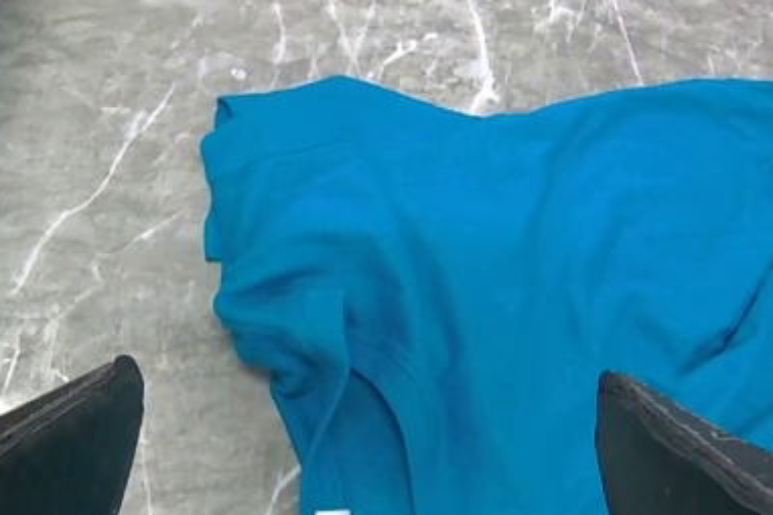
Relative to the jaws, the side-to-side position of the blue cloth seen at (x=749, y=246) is 21.9cm to the right.
